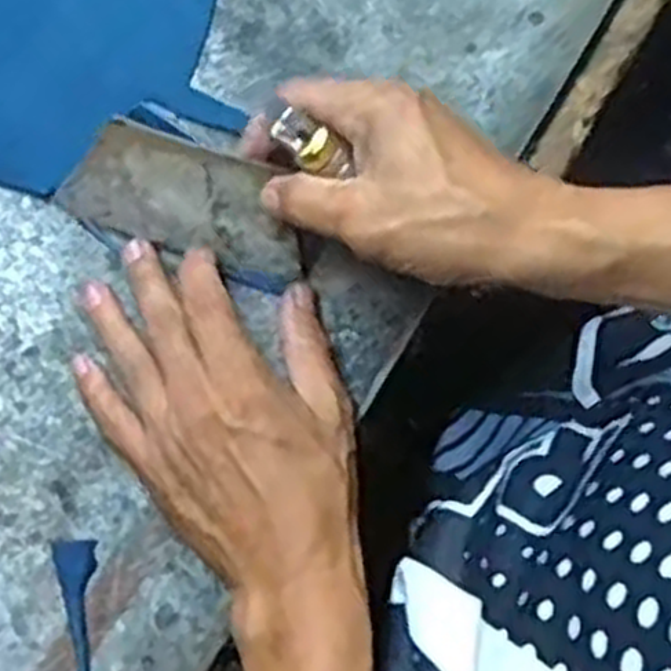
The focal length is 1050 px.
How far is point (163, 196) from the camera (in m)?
0.467
